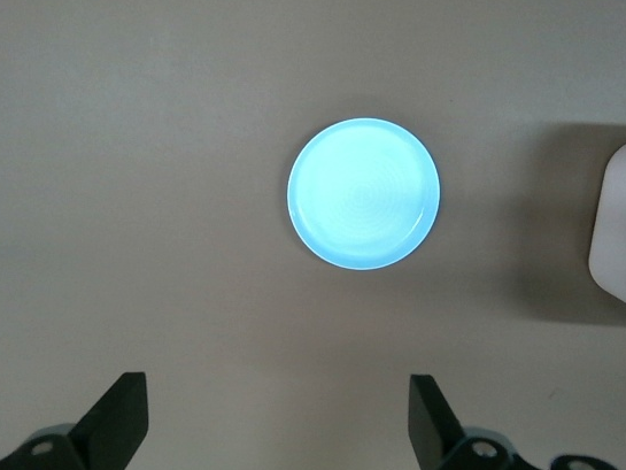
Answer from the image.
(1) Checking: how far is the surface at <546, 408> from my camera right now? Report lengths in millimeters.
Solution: around 619 millimeters
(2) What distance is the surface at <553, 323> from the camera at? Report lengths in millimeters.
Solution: around 596 millimeters
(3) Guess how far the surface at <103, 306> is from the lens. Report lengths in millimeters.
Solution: around 588 millimeters
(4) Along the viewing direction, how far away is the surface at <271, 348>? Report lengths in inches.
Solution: around 23.6 inches
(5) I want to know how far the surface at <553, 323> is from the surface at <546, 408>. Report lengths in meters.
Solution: around 0.124 meters
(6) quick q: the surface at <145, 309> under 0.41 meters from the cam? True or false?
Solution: false
